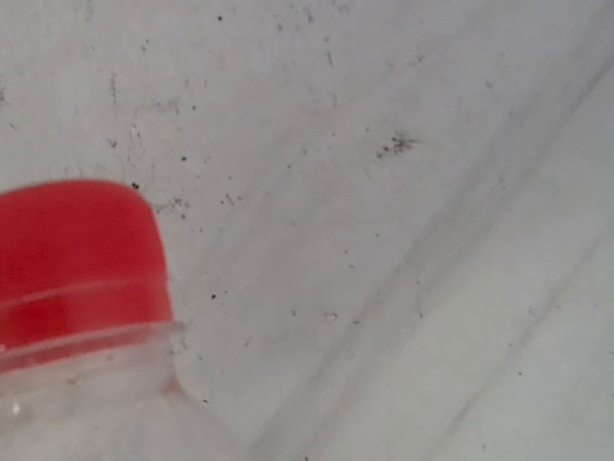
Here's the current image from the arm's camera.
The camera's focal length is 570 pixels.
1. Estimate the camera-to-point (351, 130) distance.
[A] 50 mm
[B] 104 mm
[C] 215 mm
C
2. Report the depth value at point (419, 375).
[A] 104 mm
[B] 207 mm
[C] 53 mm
B
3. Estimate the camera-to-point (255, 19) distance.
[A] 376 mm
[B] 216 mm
B
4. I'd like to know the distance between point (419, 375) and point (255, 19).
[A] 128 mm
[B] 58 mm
A
